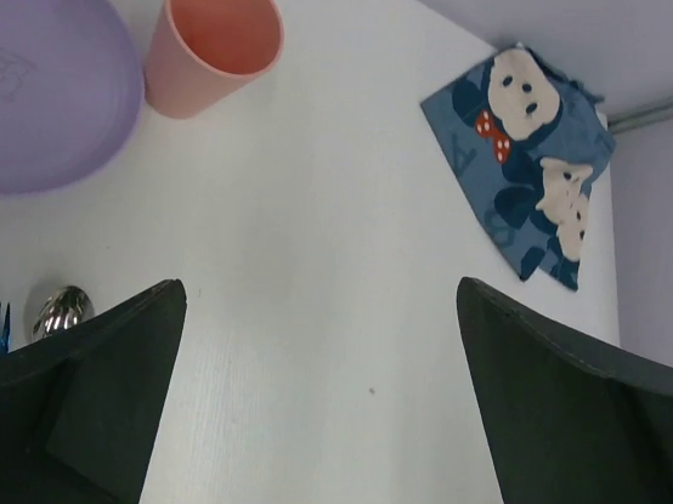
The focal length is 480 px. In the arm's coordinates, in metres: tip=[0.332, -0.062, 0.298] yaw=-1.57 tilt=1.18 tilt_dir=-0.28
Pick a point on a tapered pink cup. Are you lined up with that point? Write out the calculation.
Tapered pink cup: pixel (219, 38)
Where the gripper would land if lowered vertically: (129, 317)
Error right in the picture ≈ 0.034 m
Error up in the picture ≈ 0.219 m
Picture right, in the arm's axes = (cos(yaw), sin(yaw)) = (cos(-1.57), sin(-1.57)) = (0.001, -1.000)
Picture up, in the arm's axes = (-sin(yaw), cos(yaw)) = (1.000, 0.001)
Move = error right · picture right + error up · picture up = 0.034 · (0.001, -1.000) + 0.219 · (1.000, 0.001) = (0.219, -0.034) m
New position = tip + move = (0.332, -0.062) + (0.219, -0.034) = (0.551, -0.096) m
Distance to move = √(0.219² + (-0.034)²) = 0.222 m
Lined up (within 0.02 m)? 0.222 ≥ 0.02, so no
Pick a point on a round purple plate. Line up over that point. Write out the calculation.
Round purple plate: pixel (6, 71)
Where the gripper would land if lowered vertically: (129, 317)
Error right in the picture ≈ -0.107 m
Error up in the picture ≈ 0.181 m
Picture right, in the arm's axes = (cos(yaw), sin(yaw)) = (cos(-1.57), sin(-1.57)) = (0.001, -1.000)
Picture up, in the arm's axes = (-sin(yaw), cos(yaw)) = (1.000, 0.001)
Move = error right · picture right + error up · picture up = -0.107 · (0.001, -1.000) + 0.181 · (1.000, 0.001) = (0.181, 0.107) m
New position = tip + move = (0.332, -0.062) + (0.181, 0.107) = (0.513, 0.045) m
Distance to move = √(0.181² + 0.107²) = 0.210 m
Lined up already (within 0.02 m)? 0.210 ≥ 0.02, so no
